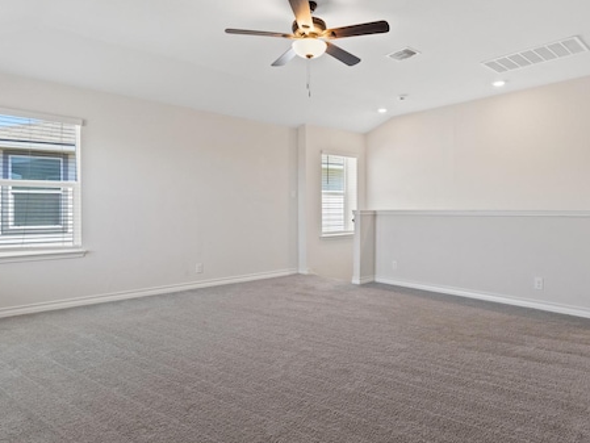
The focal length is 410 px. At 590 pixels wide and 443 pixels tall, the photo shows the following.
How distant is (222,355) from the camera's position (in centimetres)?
325

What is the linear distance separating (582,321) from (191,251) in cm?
486

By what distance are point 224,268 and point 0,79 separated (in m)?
3.44

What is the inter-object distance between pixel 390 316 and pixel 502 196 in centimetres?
276

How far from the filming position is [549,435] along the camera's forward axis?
6.32 feet

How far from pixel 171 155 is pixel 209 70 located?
138cm

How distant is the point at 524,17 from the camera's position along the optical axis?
10.8 ft

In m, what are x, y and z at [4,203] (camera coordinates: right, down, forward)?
(-3.07, -0.21, 4.68)

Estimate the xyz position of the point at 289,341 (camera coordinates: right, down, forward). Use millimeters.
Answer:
(-29, 1021, 3540)

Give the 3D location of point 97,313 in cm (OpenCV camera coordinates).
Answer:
(-211, 99, 471)

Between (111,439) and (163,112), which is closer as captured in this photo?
(111,439)

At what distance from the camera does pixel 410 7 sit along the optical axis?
325 centimetres

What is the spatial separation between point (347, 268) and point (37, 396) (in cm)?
554

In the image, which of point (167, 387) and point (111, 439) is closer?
point (111, 439)

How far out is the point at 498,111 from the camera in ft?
18.1

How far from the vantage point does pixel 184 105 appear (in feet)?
18.9

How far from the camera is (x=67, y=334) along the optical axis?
3.96 metres

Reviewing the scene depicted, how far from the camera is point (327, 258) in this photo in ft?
23.9

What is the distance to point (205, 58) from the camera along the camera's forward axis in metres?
4.53

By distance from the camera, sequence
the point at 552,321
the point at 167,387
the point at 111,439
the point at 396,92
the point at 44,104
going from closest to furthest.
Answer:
the point at 111,439
the point at 167,387
the point at 552,321
the point at 44,104
the point at 396,92

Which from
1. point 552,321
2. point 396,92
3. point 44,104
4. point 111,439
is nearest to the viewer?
point 111,439

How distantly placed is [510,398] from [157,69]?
466 cm

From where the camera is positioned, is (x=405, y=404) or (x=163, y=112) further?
(x=163, y=112)
